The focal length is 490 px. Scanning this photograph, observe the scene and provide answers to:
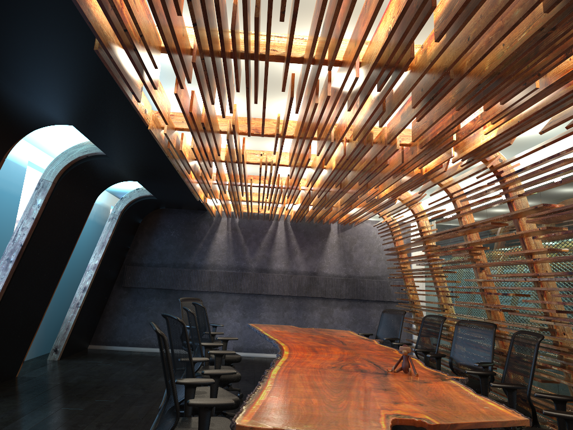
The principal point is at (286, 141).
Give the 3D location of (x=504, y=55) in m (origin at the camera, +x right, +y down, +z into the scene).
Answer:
(1.33, -0.52, 2.99)

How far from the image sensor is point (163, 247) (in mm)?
11065

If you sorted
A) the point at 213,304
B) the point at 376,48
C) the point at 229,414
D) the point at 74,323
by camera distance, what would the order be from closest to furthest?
1. the point at 376,48
2. the point at 229,414
3. the point at 74,323
4. the point at 213,304

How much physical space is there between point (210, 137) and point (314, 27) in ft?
8.36

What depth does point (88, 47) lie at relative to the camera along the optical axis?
3.44 meters

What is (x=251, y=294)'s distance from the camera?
35.8 feet

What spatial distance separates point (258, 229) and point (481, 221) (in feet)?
21.0

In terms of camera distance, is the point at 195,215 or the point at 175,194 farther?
the point at 195,215

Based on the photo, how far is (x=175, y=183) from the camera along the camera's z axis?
810 centimetres

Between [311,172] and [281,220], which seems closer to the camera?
[311,172]

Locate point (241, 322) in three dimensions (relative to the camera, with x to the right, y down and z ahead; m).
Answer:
(-0.99, 3.97, 10.73)

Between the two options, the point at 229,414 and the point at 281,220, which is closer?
the point at 229,414

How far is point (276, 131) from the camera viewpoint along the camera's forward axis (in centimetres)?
470

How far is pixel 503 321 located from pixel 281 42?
4.63 meters

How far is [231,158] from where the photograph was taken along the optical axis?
5809 mm

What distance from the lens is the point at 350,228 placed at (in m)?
11.5

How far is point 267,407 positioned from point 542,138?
17.2 feet

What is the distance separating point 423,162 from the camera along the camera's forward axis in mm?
5467

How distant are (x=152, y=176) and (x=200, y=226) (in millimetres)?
3851

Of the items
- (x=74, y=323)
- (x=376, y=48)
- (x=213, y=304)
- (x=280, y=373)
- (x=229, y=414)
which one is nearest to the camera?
(x=376, y=48)

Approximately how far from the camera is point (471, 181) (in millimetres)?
8843

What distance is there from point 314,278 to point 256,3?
30.4 ft

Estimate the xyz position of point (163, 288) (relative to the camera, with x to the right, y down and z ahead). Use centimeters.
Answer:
(-270, 324, 1080)
